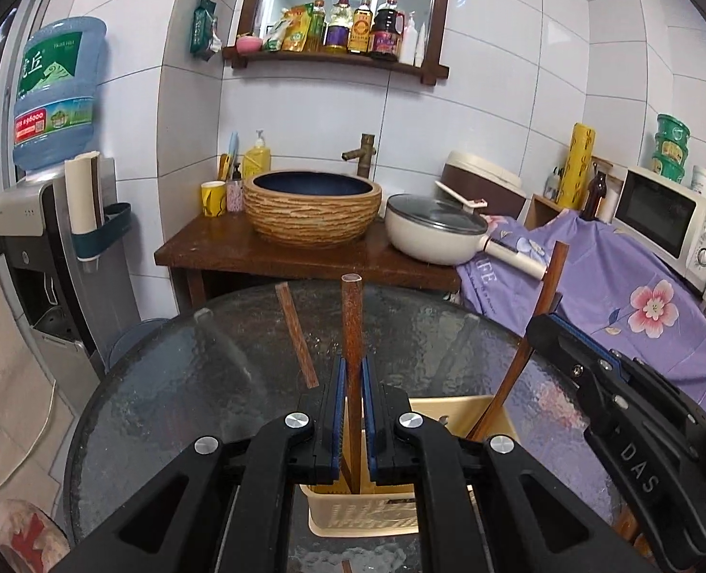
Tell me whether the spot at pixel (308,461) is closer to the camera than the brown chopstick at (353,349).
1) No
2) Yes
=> 2)
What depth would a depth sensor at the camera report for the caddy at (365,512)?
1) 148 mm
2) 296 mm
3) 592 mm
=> 1)
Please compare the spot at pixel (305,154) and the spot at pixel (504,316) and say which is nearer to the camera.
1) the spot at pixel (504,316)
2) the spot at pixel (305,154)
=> 1)
